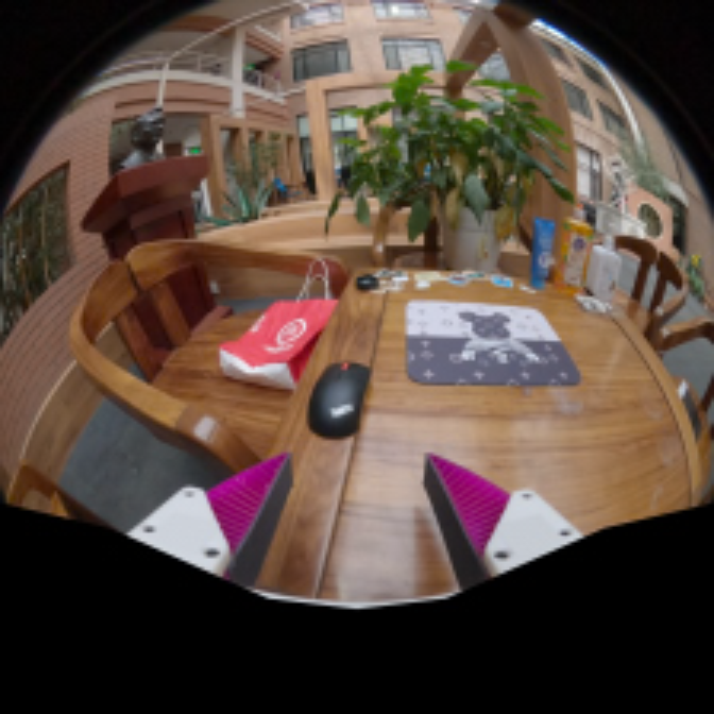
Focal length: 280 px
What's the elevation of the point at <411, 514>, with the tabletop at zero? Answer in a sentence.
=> Relative to the tabletop, the height of the point at <411, 514> is 0 inches.
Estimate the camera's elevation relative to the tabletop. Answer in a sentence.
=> The lens's height over the tabletop is 9 inches.
